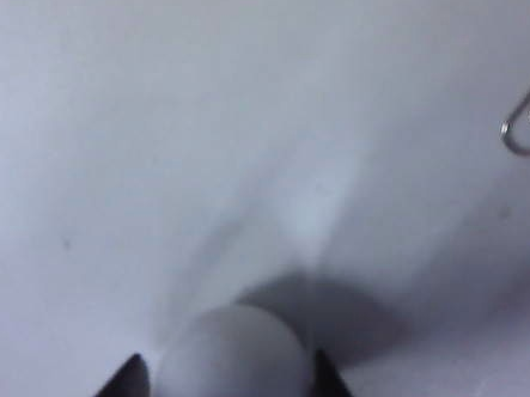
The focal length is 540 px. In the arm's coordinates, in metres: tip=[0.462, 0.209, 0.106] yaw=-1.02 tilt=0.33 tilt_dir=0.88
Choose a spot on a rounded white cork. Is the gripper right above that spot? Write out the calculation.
Rounded white cork: at (236, 371)
Spot straight below the gripper: (233, 359)
Offset right in the picture: about 0.003 m
Offset up in the picture: about 0.004 m
Picture right, in the arm's axes = (cos(yaw), sin(yaw)) = (cos(-1.02), sin(-1.02)) = (0.523, -0.852)
Picture up, in the arm's axes = (-sin(yaw), cos(yaw)) = (0.852, 0.523)
Move = offset right * picture right + offset up * picture up = 0.003 * (0.523, -0.852) + 0.004 * (0.852, 0.523) = (0.005, 0.000) m
New position = tip + move = (0.462, 0.209) + (0.005, 0.000) = (0.467, 0.209) m
Distance to move = sqrt(0.005^2 + 0.000^2) = 0.005 m
Lined up (within 0.02 m)? 0.005 < 0.02, so yes
